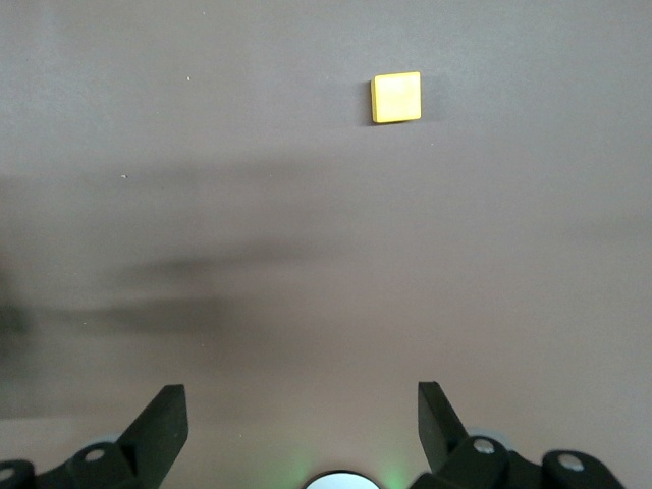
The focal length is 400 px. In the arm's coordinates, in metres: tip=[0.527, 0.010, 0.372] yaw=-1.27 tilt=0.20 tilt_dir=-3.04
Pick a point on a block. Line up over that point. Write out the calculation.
Block: pixel (397, 91)
Where the gripper would land: (328, 204)
Gap right in the picture ≈ 0.081 m
Gap up in the picture ≈ 0.138 m
Picture right, in the arm's axes = (cos(yaw), sin(yaw)) = (cos(-1.27), sin(-1.27)) = (0.296, -0.955)
Picture up, in the arm's axes = (-sin(yaw), cos(yaw)) = (0.955, 0.296)
Move = gap right × picture right + gap up × picture up = 0.081 × (0.296, -0.955) + 0.138 × (0.955, 0.296) = (0.156, -0.037) m
New position = tip + move = (0.527, 0.010) + (0.156, -0.037) = (0.683, -0.027) m
Distance to move = √(0.156² + (-0.037)²) = 0.160 m
Lined up already (within 0.02 m)? 0.160 ≥ 0.02, so no
